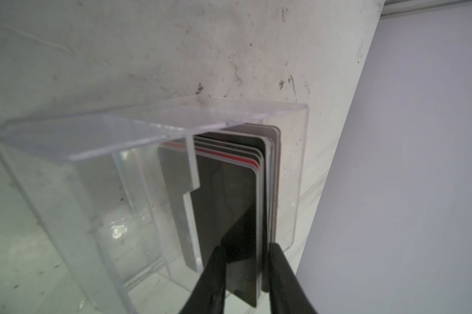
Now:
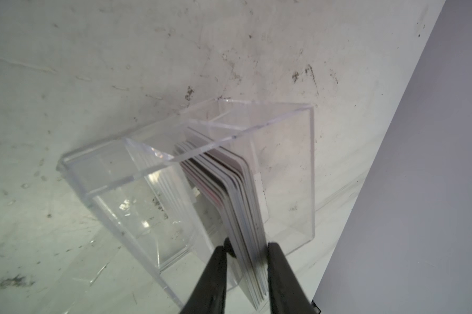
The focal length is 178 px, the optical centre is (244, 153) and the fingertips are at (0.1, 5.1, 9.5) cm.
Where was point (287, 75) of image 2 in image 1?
[275, 82]
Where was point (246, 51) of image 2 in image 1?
[247, 57]
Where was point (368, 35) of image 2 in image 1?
[329, 56]
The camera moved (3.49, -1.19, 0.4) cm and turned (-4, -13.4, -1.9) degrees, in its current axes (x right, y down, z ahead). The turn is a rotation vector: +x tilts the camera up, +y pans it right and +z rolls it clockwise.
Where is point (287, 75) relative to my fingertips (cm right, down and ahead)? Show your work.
Same point in image 1: (275, 82)
Lens distortion: small
Corrected for the turn = (275, 82) rotated by (4, 13.4, 1.9) degrees = (325, 63)
Parallax in x = 325 - 287 = 38 px
Pixels from centre = 325 - 244 = 81 px
Depth = (focal length · move right - pixels from centre · move ahead) / parallax = (178 · 3.49 - 81 · 0.4) / 38 = (621.22 - 32.4) / 38 = 588.82 / 38 = 15.5 cm
Right of the camera ≈ 3.7 cm
Down from the camera ≈ -6.3 cm
Offset = (right, down, depth) - fingertips = (3.7, -6.3, 15.5) - (0.1, 5.1, 9.5) = (3.6, -11.4, 6.0) cm
Between the fingers? no
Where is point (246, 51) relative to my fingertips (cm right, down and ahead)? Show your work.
Same point in image 1: (247, 57)
Lens distortion: small
Corrected for the turn = (247, 57) rotated by (4, 13.4, 1.9) degrees = (294, 37)
Parallax in x = 294 - 246 = 48 px
Pixels from centre = 294 - 244 = 50 px
Depth = (focal length · move right - pixels from centre · move ahead) / parallax = (178 · 3.49 - 50 · 0.4) / 48 = (621.22 - 20) / 48 = 601.22 / 48 = 12.5 cm
Right of the camera ≈ 0.1 cm
Down from the camera ≈ -6.7 cm
Offset = (right, down, depth) - fingertips = (0.1, -6.7, 12.5) - (0.1, 5.1, 9.5) = (0.0, -11.8, 3.0) cm
Between the fingers? no
